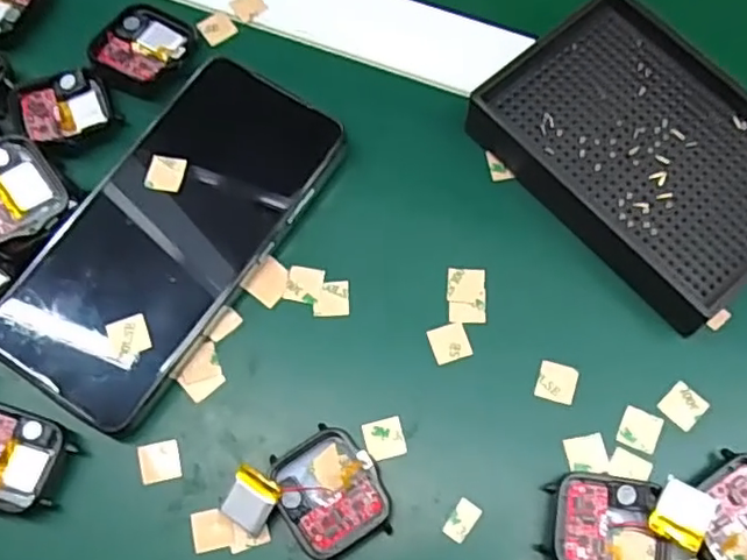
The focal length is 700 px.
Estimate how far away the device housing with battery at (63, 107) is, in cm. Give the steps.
Edges: (18, 126), (108, 94)
True size ≈ 4.4 cm
Apparent size = sqrt((108 - 18)^2 + (126 - 94)^2) = 96 px
Distance from the camera = focal length * true size / apparent size = 700 * 4.4 / 96 = 32.1 cm
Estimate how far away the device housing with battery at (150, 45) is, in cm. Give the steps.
Edges: (177, 18), (110, 85)
True size ≈ 4.4 cm
Apparent size = sqrt((177 - 110)^2 + (85 - 18)^2) = 95 px
Distance from the camera = focal length * true size / apparent size = 700 * 4.4 / 95 = 32.4 cm
